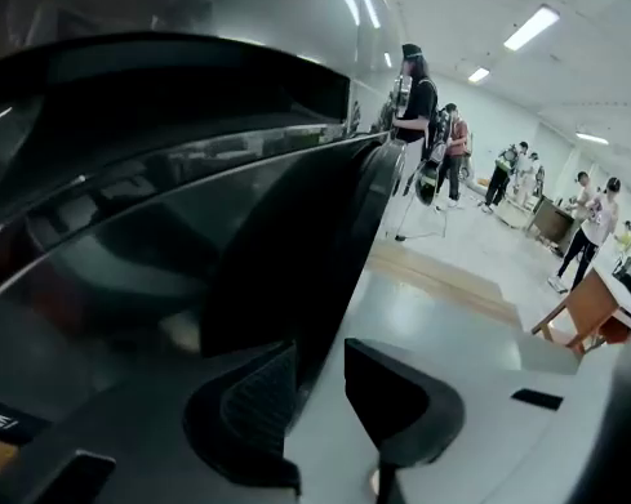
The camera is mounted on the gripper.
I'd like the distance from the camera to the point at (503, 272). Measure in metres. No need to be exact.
1.6 m
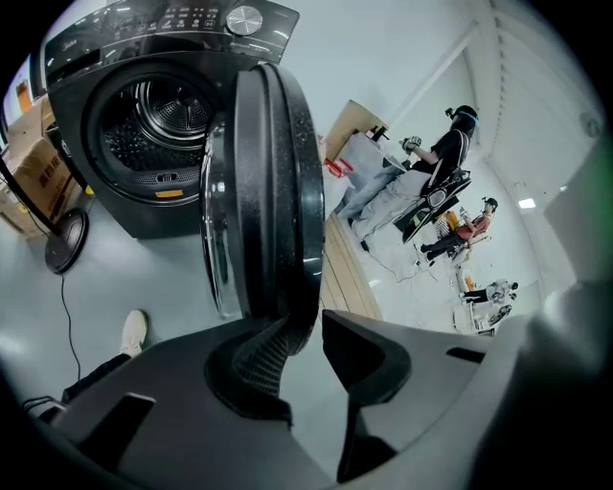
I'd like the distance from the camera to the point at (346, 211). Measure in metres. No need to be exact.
1.5 m
